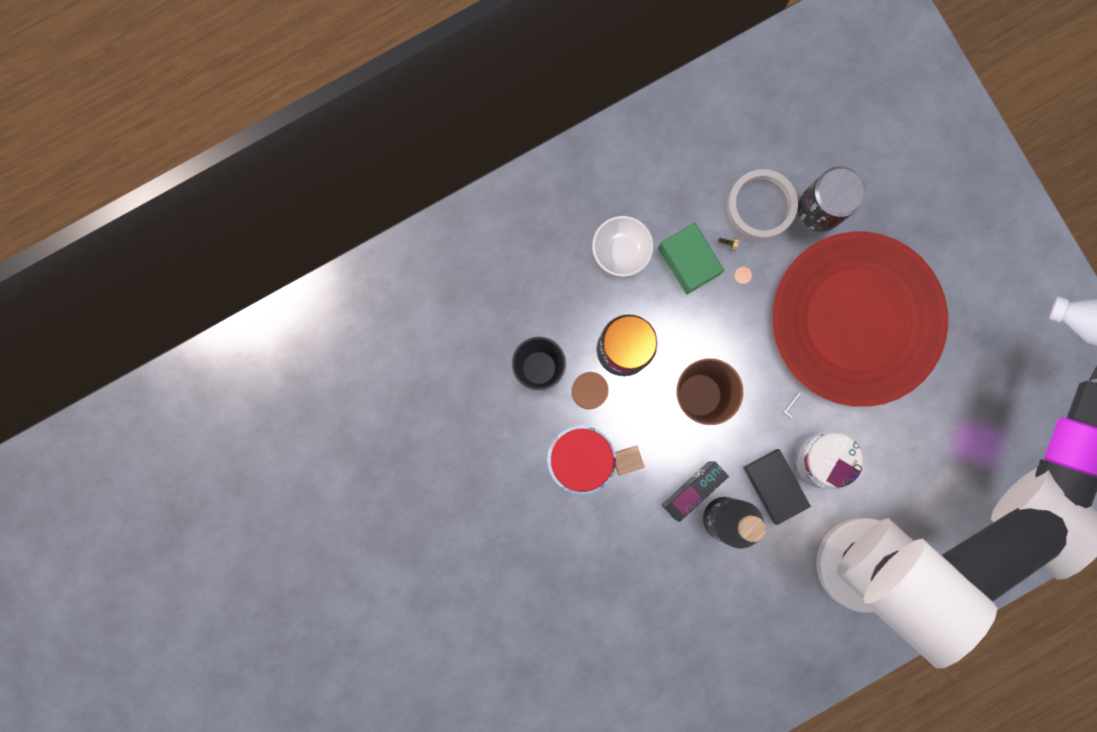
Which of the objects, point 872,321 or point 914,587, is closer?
point 914,587

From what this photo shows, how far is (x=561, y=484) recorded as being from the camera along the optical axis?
5.317 feet

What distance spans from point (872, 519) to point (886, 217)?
417 mm

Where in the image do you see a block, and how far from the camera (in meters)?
(691,258), 1.703 meters

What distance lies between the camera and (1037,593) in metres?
2.561

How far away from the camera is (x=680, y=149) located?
1.764m

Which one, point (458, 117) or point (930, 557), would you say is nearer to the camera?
point (930, 557)

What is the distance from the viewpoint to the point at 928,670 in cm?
255.0

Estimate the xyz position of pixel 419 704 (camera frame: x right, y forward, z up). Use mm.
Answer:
(-174, 1710, -456)

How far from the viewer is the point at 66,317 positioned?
1.793 meters

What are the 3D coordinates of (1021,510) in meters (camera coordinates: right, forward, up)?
(0.567, 1.519, -0.173)

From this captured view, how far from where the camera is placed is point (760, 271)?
5.750 ft

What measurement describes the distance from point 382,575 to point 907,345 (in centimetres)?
78.4

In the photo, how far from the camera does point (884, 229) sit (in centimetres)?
175.8

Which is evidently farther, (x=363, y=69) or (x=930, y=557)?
(x=363, y=69)

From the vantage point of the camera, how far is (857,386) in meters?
1.731

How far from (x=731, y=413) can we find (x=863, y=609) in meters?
0.324

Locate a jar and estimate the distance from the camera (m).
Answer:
(828,459), 1.640 m

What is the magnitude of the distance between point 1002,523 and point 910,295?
0.383 metres
